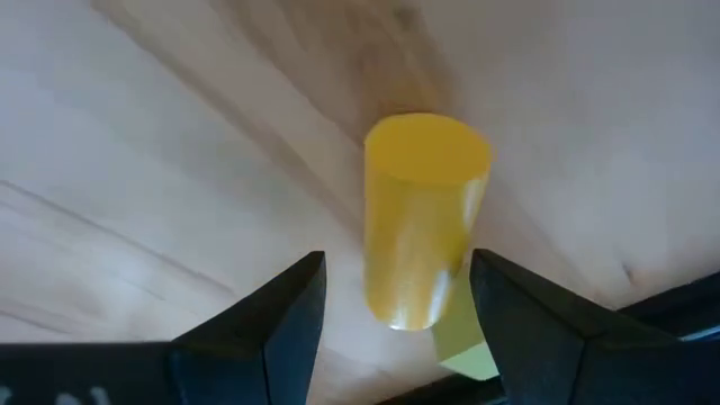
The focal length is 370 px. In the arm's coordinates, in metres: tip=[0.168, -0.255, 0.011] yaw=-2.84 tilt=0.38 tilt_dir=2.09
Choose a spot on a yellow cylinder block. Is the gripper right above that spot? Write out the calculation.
Yellow cylinder block: at (422, 225)
Spot straight below the gripper: (399, 268)
Gap right in the picture ≈ 0.002 m
Gap up in the picture ≈ 0.028 m
Picture right, in the arm's axes = (cos(yaw), sin(yaw)) = (cos(-2.84), sin(-2.84)) = (-0.955, -0.297)
Picture up, in the arm's axes = (-sin(yaw), cos(yaw)) = (0.297, -0.955)
Move = gap right × picture right + gap up × picture up = 0.002 × (-0.955, -0.297) + 0.028 × (0.297, -0.955) = (0.006, -0.027) m
Goal = tip + move = (0.168, -0.255) + (0.006, -0.027) = (0.174, -0.282) m
Length of the move = √(0.006² + (-0.027)²) = 0.028 m
Lined up (within 0.02 m)? 0.028 ≥ 0.02, so no
